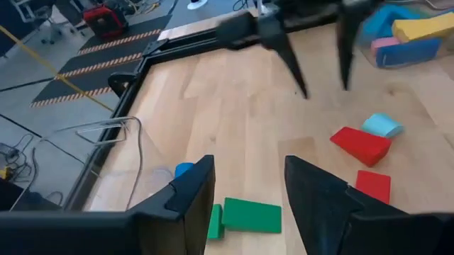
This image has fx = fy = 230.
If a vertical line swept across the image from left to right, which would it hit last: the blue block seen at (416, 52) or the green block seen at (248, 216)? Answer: the blue block
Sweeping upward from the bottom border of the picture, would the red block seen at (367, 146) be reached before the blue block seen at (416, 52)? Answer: yes
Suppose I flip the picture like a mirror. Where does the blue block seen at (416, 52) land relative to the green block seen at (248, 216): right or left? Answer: left
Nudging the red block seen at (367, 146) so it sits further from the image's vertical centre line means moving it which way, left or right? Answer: right
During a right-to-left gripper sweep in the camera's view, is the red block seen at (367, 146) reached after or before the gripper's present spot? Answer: before
